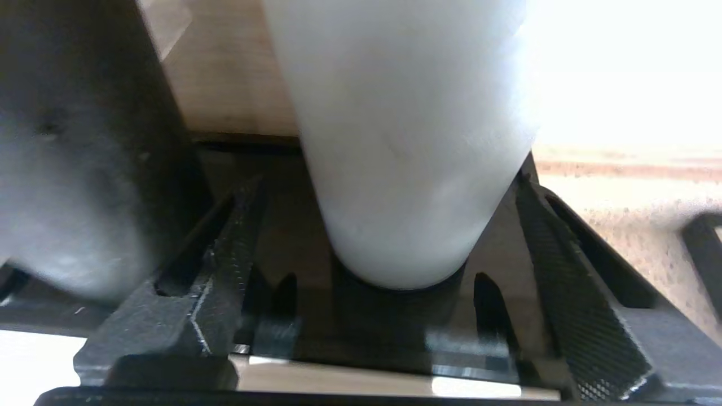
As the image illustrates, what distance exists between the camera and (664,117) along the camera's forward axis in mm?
182

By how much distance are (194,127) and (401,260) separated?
15.3 centimetres

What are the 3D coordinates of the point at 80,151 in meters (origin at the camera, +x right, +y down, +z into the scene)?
(-0.066, -0.013, 0.086)

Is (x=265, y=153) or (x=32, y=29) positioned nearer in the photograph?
(x=32, y=29)

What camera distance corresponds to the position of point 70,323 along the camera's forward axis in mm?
132

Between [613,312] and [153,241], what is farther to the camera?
[153,241]

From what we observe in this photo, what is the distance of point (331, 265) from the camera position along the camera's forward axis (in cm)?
14.7

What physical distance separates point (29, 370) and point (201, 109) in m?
0.133

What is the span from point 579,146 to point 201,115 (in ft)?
0.680

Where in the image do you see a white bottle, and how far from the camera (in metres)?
[406,141], 0.069 metres

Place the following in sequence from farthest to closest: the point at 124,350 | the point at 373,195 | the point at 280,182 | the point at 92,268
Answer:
the point at 280,182 → the point at 92,268 → the point at 373,195 → the point at 124,350

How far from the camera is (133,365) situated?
0.061 m

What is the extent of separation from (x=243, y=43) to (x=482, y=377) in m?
0.171

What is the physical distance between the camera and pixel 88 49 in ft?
0.256

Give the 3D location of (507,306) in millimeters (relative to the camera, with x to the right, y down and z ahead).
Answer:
(55, 36, 136)

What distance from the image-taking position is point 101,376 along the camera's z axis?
0.062 meters

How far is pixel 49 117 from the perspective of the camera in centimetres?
7.7

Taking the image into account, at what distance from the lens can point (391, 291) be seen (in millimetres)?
139
